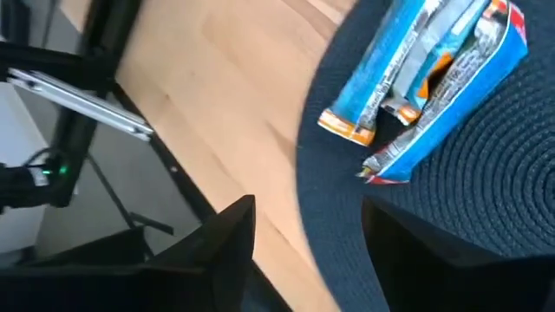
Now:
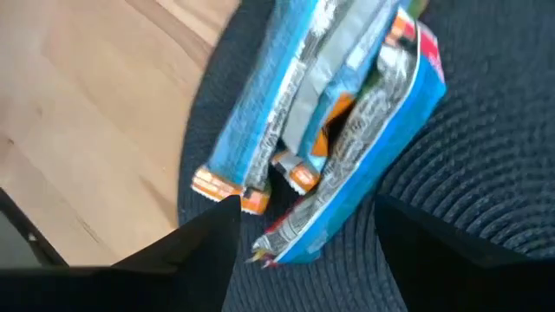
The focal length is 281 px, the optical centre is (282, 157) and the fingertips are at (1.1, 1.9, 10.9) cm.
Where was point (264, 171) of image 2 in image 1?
[375, 112]
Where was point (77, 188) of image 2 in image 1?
[215, 131]
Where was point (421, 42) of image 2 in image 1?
[510, 15]
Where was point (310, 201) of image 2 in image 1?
[411, 130]
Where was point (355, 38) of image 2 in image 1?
[460, 13]
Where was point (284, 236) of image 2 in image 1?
[389, 153]
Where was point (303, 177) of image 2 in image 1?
[408, 112]
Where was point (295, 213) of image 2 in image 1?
[398, 140]
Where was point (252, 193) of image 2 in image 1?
[362, 130]
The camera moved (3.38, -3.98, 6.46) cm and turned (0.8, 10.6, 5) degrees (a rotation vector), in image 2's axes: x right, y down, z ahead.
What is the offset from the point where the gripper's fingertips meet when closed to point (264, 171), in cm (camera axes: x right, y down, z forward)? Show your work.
In image 1: (375, 112)
Lens distortion: small
Corrected for the turn = (375, 112) rotated by (-0.8, -10.6, -5) degrees = (316, 112)
Parallax in y = 112 - 171 = -59 px
Pixels from centre = 112 - 157 = -45 px
Depth = (focal length * move down - pixels from centre * move ahead) / parallax = (281 * (-3.98) - (-45) * 6.46) / (-59) = (-1118.38 - (-290.7)) / (-59) = -827.68 / (-59) = 14.0 cm
Right of the camera = (x - centre x) * depth / focal length = (264 - 282) * 14.0 / 281 = -0.9 cm
Down from the camera = (y - centre y) * depth / focal length = (171 - 157) * 14.0 / 281 = 0.7 cm
Offset = (right, down, depth) - fingertips = (-0.9, 0.7, 14.0) - (1.1, 1.9, 10.9) = (-2.0, -1.2, 3.1) cm
Would closing now pinch that exact spot? no
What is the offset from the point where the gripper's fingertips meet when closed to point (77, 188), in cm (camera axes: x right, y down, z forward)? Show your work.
In image 1: (215, 131)
Lens distortion: small
Corrected for the turn = (215, 131) rotated by (-0.8, -10.6, -5) degrees = (155, 142)
Parallax in x = 155 - 77 = 78 px
Pixels from centre = 155 - 282 = -127 px
Depth = (focal length * move right - pixels from centre * move ahead) / parallax = (281 * 3.38 - (-127) * 6.46) / 78 = (949.78 - (-820.42)) / 78 = 1770.2 / 78 = 22.7 cm
Right of the camera = (x - centre x) * depth / focal length = (77 - 282) * 22.7 / 281 = -16.6 cm
Down from the camera = (y - centre y) * depth / focal length = (188 - 157) * 22.7 / 281 = 2.5 cm
Offset = (right, down, depth) - fingertips = (-16.6, 2.5, 22.7) - (1.1, 1.9, 10.9) = (-17.7, 0.6, 11.8) cm
Would closing now pinch that exact spot? no
